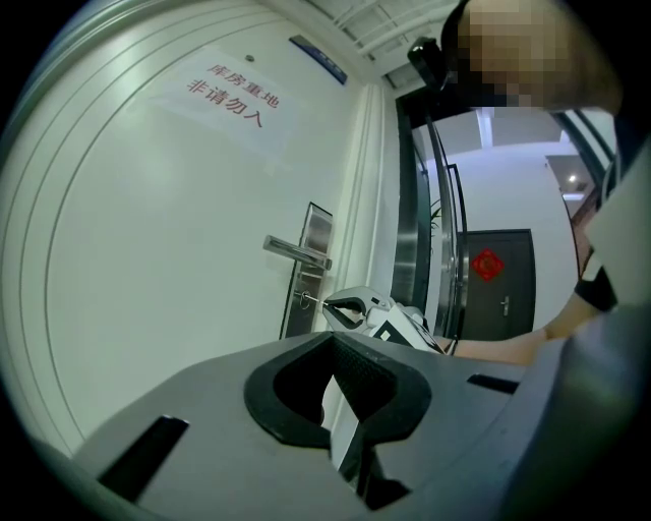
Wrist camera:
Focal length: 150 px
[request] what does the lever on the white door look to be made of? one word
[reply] metal
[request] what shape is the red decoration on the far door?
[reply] diamond, a square on its corner
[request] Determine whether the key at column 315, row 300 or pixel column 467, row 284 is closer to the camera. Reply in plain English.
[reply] The key at column 315, row 300 is the nearer one.
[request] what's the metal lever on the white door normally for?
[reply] opening and closing the door
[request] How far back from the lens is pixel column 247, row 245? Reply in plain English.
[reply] That's 0.243 m.
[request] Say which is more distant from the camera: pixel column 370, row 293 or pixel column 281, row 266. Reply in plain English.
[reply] Pixel column 281, row 266 is the more distant one.
